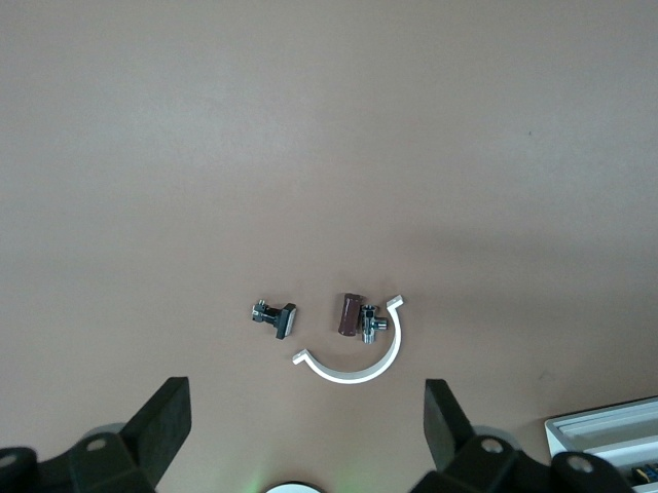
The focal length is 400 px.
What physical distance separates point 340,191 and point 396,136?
114 millimetres

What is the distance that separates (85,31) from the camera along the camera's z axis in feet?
1.868

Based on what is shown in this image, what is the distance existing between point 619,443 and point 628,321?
18.1 cm

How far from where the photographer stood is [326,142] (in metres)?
0.587

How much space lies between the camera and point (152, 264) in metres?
0.631

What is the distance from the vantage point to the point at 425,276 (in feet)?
2.031

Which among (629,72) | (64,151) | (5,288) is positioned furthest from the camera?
(5,288)

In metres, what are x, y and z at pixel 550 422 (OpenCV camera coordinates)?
(0.354, 0.279, 0.641)

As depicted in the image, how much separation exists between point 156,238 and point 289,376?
308 millimetres

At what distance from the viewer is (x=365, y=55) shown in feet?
1.846

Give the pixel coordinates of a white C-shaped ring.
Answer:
(356, 377)

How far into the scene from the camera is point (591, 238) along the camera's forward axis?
599mm

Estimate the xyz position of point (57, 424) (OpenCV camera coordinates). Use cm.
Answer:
(-48.1, 30.4, 69.1)

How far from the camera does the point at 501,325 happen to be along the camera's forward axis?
0.629 m

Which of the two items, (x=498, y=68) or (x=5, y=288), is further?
(x=5, y=288)

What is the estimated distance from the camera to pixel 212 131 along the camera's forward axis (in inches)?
23.23

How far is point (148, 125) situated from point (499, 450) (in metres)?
0.630

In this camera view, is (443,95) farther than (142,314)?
No
